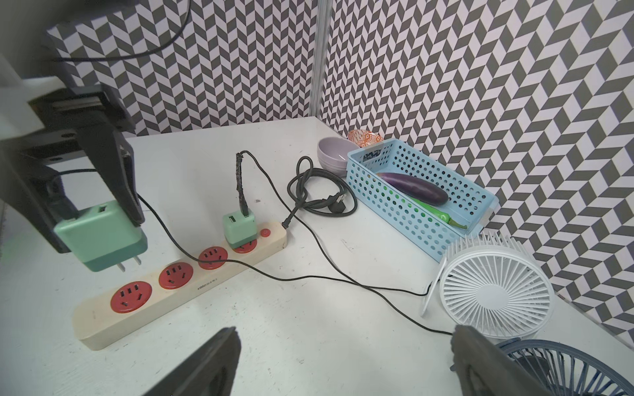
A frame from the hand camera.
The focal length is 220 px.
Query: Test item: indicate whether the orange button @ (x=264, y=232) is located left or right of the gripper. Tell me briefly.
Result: The orange button @ (x=264, y=232) is positioned to the gripper's left.
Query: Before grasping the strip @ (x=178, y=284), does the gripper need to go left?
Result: Yes.
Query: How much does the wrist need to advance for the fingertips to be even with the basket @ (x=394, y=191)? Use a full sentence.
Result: Ignoring sideways offset, the basket @ (x=394, y=191) is ahead of the fingertips along the gripper's pointing direction by 13.3 inches.
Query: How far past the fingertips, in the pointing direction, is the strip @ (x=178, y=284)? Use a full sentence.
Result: The forward offset of the strip @ (x=178, y=284) from the gripper's fingertips along the tool axis is 5.7 inches.
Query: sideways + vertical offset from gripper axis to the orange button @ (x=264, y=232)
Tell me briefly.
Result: Move the gripper 4.6 inches left and 4.5 inches down.
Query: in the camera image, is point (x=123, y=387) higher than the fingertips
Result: No.
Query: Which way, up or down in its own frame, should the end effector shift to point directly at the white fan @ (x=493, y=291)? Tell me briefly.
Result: You'd move down.
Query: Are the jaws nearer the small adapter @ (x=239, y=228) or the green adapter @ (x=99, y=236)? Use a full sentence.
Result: Looking at the small adapter @ (x=239, y=228) and the green adapter @ (x=99, y=236), the one closer to the robot's fingers is the green adapter.
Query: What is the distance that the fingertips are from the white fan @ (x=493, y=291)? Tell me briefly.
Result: Distance from the fingertips to the white fan @ (x=493, y=291): 11.5 inches.
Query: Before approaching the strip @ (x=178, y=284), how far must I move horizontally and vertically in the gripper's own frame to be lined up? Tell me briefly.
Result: Move 7.8 inches left and 4.7 inches down.
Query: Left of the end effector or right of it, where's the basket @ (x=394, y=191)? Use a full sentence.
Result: Horizontally, the basket @ (x=394, y=191) is offset from the gripper to the right.
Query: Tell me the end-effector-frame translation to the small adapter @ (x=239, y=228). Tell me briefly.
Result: It's 5.5 inches left, 3.3 inches down and 8.3 inches forward.
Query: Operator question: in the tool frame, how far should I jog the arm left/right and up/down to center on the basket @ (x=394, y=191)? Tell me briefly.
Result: Move 4.6 inches right and 3.2 inches down.
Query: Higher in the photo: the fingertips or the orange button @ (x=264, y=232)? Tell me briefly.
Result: The orange button @ (x=264, y=232) is higher in the photo.
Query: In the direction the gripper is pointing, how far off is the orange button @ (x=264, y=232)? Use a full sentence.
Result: The approach depth from the fingertips to the orange button @ (x=264, y=232) is about 9.8 inches.
